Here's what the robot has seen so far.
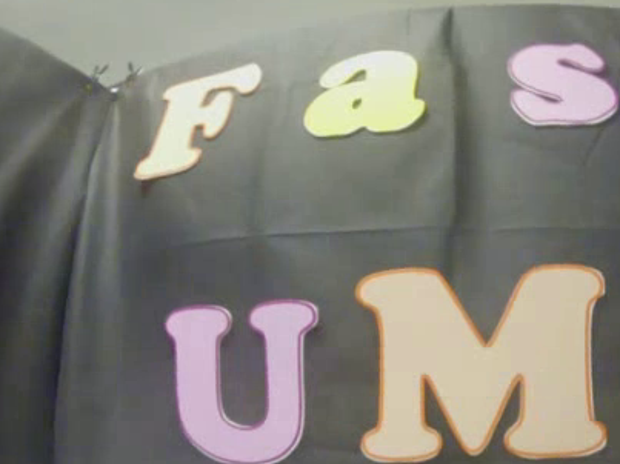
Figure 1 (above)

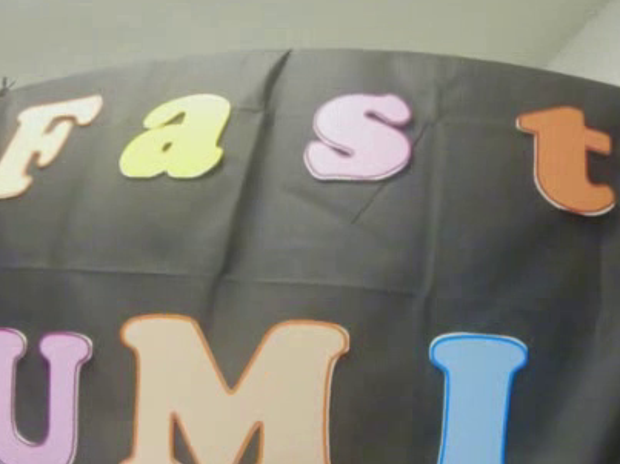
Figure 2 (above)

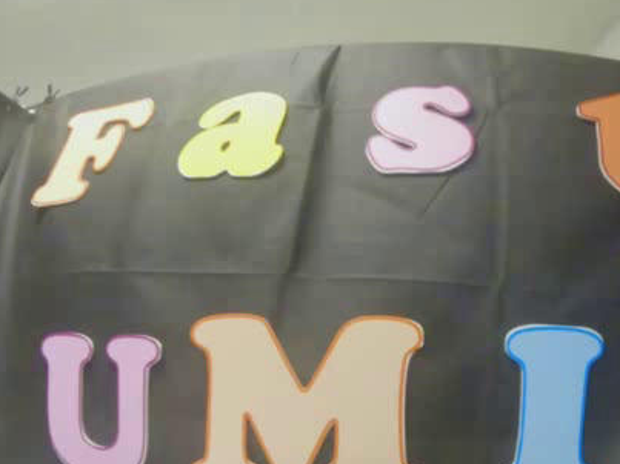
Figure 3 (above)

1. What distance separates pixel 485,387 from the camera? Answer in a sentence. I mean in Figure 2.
The depth of pixel 485,387 is 67.2 cm.
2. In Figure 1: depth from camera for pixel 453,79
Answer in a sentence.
The camera depth at pixel 453,79 is 83.5 cm.
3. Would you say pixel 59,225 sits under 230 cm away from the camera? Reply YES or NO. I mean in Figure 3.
YES.
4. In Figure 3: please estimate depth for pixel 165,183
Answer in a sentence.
Relative to the camera, pixel 165,183 sits at a depth of 93.9 cm.
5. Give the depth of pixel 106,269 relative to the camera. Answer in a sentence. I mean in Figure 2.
Along the camera's viewing axis, pixel 106,269 is 82.0 cm out.
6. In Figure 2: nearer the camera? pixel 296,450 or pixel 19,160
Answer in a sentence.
Between pixel 296,450 and pixel 19,160, the one more in the foreground is pixel 296,450.
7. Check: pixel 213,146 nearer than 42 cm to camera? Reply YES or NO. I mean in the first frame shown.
NO.
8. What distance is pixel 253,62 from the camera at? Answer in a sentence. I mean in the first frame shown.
In camera coordinates, pixel 253,62 has a depth of 104.8 cm.
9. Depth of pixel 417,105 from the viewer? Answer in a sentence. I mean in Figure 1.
Pixel 417,105 is at a depth of 84.1 cm.
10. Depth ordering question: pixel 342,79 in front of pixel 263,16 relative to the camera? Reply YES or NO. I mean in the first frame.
YES.
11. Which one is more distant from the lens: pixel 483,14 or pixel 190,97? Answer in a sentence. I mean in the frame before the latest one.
Between pixel 190,97 and pixel 483,14, the one that lies farther from the camera is pixel 483,14.
